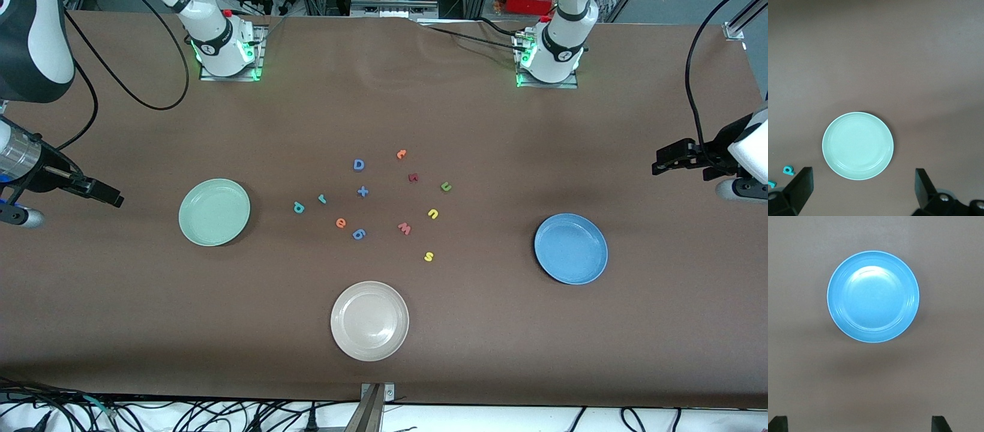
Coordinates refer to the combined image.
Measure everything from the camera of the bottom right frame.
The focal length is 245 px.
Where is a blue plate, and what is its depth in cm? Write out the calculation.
Pixel: (874, 296)
Endpoints: (826, 296), (919, 296)
Size in pixels = 919 − 826 = 93 px
Actual size ≈ 19.9 cm
Depth = focal length × actual size ÷ size in pixels = 245 × 19.9 ÷ 93 = 52.4 cm
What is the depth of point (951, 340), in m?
0.578
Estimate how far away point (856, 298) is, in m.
0.539
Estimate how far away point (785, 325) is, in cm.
55.2
